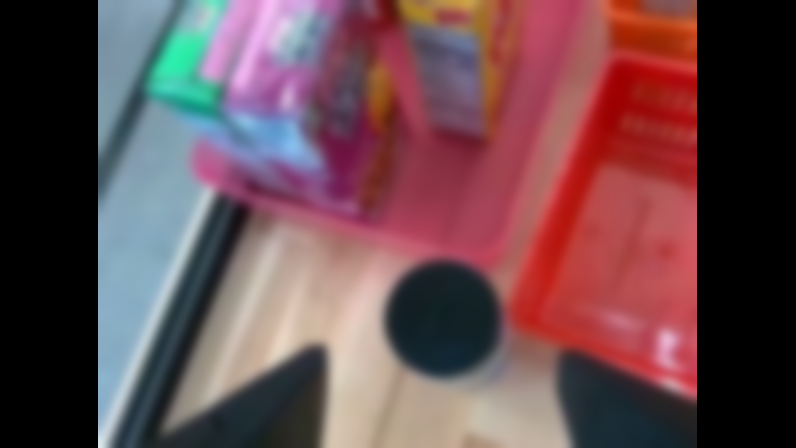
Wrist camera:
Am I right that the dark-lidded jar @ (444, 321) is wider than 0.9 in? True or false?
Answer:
True
